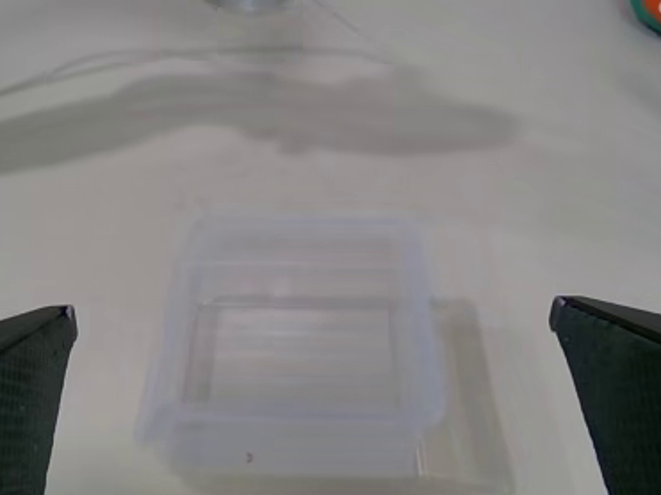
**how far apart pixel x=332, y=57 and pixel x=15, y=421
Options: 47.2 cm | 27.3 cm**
47.2 cm

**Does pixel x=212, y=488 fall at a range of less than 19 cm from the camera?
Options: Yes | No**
No

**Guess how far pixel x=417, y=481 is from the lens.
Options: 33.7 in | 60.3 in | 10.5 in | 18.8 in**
10.5 in

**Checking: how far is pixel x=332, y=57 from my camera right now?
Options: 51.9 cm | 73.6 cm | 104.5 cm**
51.9 cm

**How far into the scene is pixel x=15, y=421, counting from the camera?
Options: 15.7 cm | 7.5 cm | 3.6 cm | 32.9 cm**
7.5 cm

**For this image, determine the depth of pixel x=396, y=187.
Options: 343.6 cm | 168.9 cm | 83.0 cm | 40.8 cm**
40.8 cm

